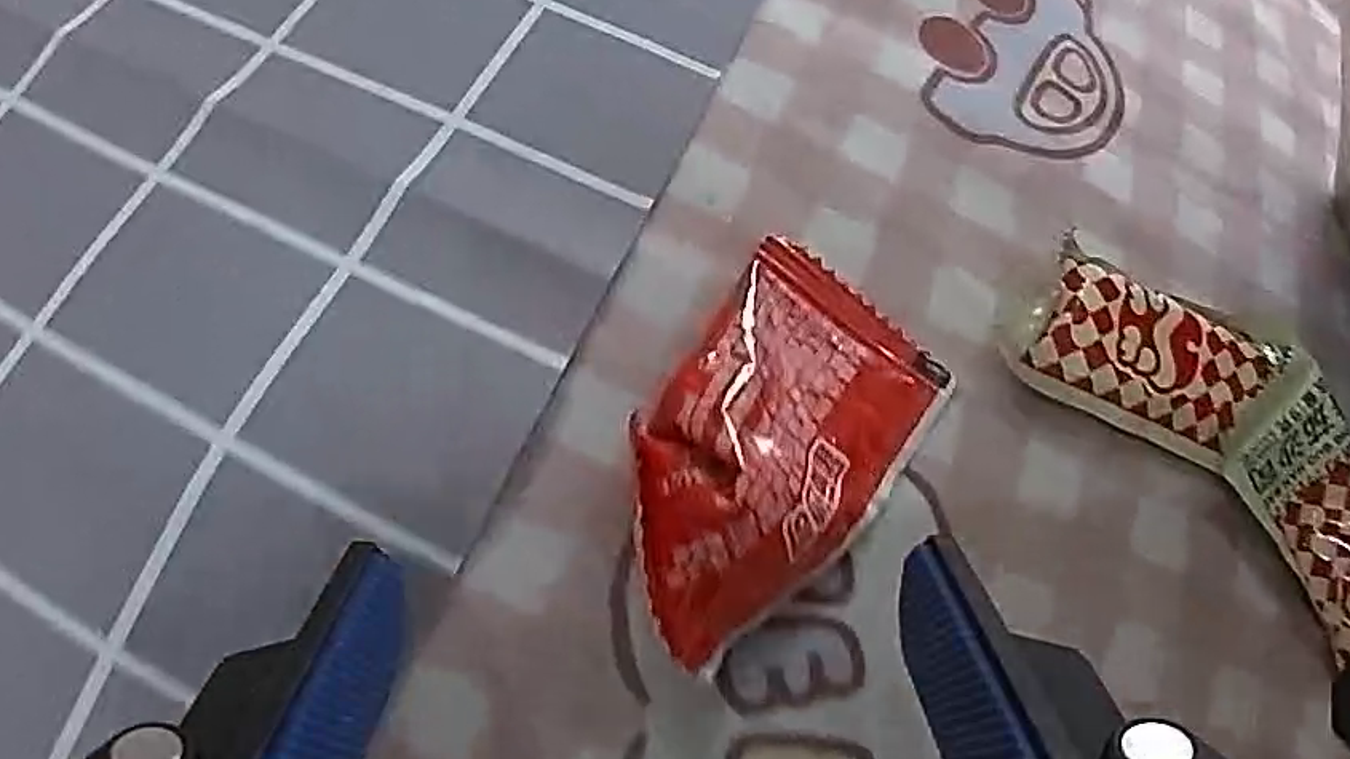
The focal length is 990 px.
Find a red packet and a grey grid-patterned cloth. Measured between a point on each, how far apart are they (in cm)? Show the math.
Red packet: at (774, 441), depth ~ 13.2 cm
Grey grid-patterned cloth: at (37, 103), depth ~ 14.8 cm
Difference in the image plane ~ 13.6 cm
Depth difference = 14.8 - 13.2 = 1.6 cm
Distance = sqrt(difference in the image plane**2 + depth difference**2) = sqrt(13.6**2 + 1.6**2) = 13.7 cm
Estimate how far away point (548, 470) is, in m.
0.137
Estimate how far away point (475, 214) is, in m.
0.153
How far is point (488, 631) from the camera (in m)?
0.124
